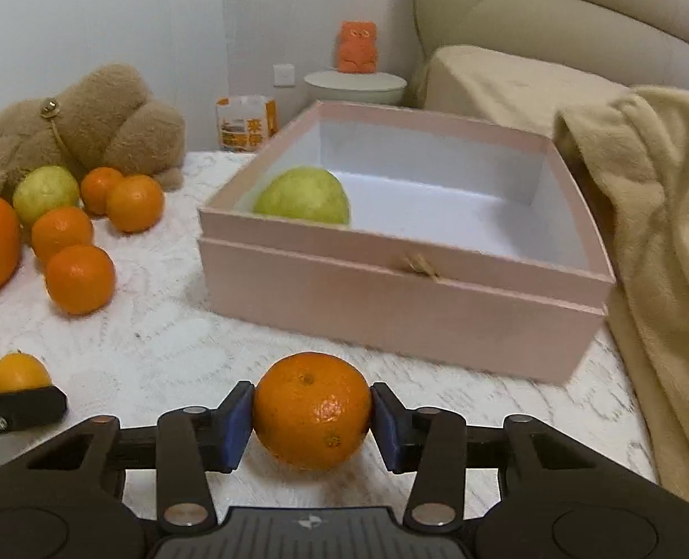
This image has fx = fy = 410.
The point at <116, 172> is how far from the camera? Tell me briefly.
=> 31.8 cm, roughly.
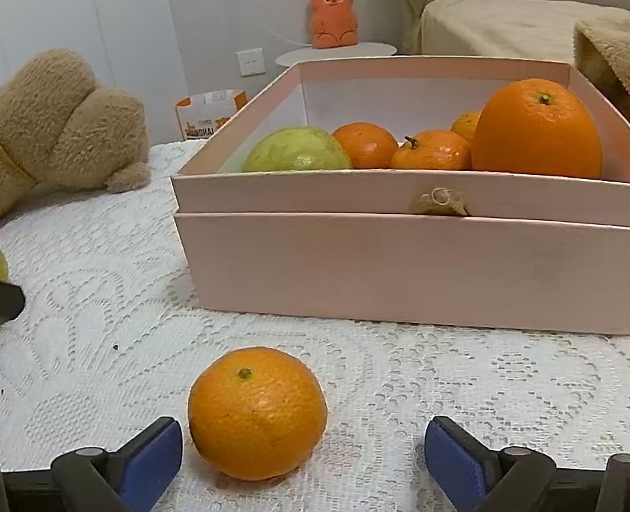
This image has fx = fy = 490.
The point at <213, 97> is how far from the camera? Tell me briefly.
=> 161.6 cm, roughly.
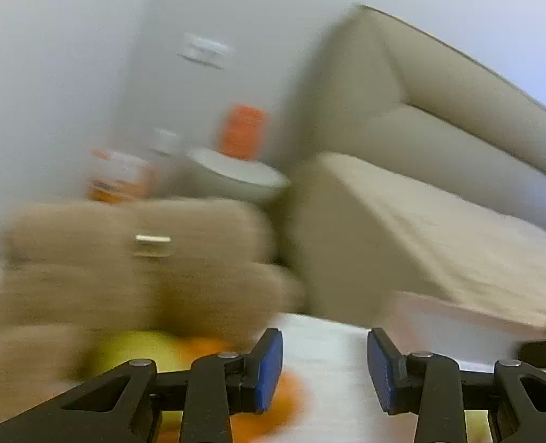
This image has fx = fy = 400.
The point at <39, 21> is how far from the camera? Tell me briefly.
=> 60.3 cm, roughly.
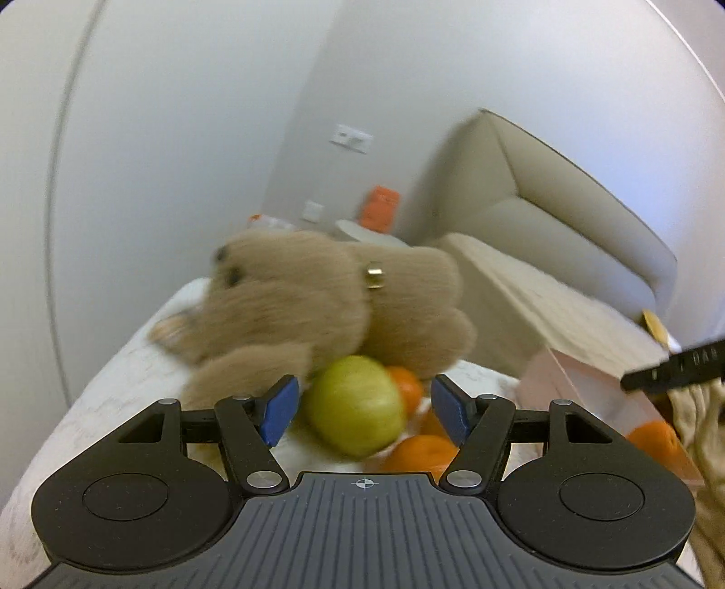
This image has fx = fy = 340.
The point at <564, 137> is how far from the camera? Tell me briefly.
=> 135.2 cm, roughly.
